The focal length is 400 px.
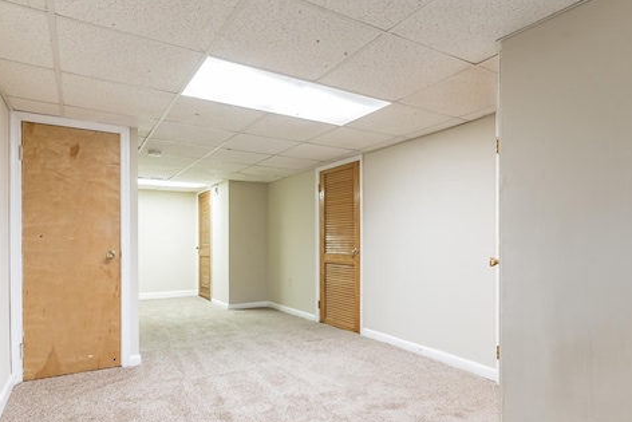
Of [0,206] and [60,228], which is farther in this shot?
[60,228]

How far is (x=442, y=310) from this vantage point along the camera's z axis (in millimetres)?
3538

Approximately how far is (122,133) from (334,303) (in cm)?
309

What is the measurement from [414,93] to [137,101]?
1.97 metres

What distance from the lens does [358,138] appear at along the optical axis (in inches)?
156

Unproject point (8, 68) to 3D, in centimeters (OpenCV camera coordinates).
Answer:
(-179, -82, 245)

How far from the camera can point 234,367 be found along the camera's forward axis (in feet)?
11.1

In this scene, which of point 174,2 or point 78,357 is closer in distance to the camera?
point 174,2

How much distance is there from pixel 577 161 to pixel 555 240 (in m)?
0.36

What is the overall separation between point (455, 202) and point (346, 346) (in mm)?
1864

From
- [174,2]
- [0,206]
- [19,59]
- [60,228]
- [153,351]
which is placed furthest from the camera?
[153,351]

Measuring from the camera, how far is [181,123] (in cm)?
350

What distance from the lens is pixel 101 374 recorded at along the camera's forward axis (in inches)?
129

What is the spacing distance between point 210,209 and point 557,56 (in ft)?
20.7

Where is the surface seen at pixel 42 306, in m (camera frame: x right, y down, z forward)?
(-2.22, 0.78, 3.25)

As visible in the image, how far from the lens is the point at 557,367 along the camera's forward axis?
1688 millimetres

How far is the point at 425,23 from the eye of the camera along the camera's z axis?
1.91 m

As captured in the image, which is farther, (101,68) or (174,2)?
(101,68)

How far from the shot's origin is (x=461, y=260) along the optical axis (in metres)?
3.39

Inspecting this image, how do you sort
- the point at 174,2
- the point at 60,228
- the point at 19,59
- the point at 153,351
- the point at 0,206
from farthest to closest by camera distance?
1. the point at 153,351
2. the point at 60,228
3. the point at 0,206
4. the point at 19,59
5. the point at 174,2

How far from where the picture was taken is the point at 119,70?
2.45m

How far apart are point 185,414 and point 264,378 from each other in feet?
2.57

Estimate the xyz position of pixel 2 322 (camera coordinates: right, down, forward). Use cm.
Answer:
(-220, 79, 281)
